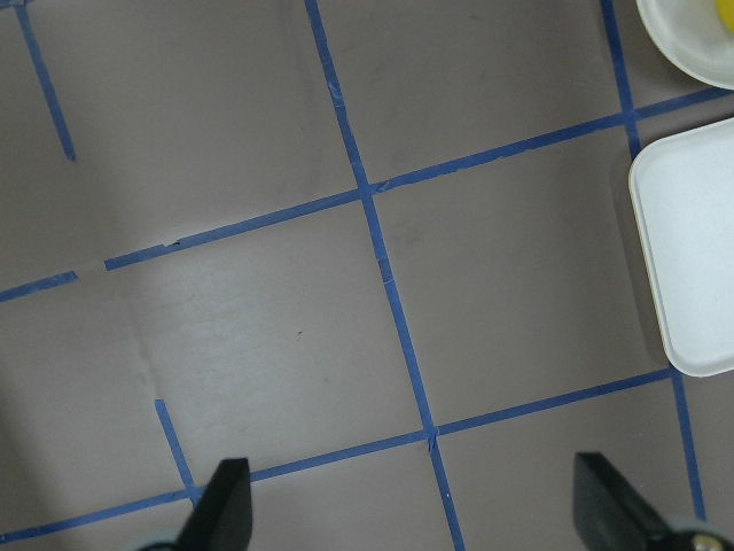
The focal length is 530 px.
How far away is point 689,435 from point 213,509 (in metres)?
0.53

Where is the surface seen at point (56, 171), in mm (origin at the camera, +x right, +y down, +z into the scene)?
(-282, -94, 479)

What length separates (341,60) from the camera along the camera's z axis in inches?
17.99

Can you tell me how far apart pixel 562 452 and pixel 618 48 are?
0.37 m

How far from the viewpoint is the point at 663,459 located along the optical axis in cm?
51.6

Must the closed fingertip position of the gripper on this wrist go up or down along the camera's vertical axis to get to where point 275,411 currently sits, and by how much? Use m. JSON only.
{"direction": "down", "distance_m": 0.074}

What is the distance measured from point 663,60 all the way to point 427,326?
30.6 centimetres

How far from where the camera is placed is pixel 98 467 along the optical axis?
1.746 ft

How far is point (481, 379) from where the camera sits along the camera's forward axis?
50.6 centimetres

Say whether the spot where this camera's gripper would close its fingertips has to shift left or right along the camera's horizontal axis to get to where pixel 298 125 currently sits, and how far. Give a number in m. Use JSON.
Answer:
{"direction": "left", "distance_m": 0.074}

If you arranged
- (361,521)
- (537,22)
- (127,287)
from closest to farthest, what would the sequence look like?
(537,22) → (127,287) → (361,521)

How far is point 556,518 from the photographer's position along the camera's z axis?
53.0cm

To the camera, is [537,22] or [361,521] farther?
[361,521]

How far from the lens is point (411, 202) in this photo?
0.48 m

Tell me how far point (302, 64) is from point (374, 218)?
14.6cm

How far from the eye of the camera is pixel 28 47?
1.511 ft

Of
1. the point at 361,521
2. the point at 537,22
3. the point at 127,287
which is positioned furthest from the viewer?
the point at 361,521

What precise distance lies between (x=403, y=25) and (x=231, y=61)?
0.15 metres

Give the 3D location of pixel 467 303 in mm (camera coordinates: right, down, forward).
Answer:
(90, 26, 493)

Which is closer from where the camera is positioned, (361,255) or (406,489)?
(361,255)

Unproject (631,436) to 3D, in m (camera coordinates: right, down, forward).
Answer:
(0.252, 0.155, 0.513)

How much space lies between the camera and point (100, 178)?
47.9 cm

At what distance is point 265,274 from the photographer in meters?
0.49

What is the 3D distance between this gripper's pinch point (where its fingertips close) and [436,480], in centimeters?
39.7

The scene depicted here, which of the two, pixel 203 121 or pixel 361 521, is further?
pixel 361 521

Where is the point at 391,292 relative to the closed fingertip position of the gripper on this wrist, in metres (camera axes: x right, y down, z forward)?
(0.009, -0.042, 0.333)

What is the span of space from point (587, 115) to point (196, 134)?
0.34 m
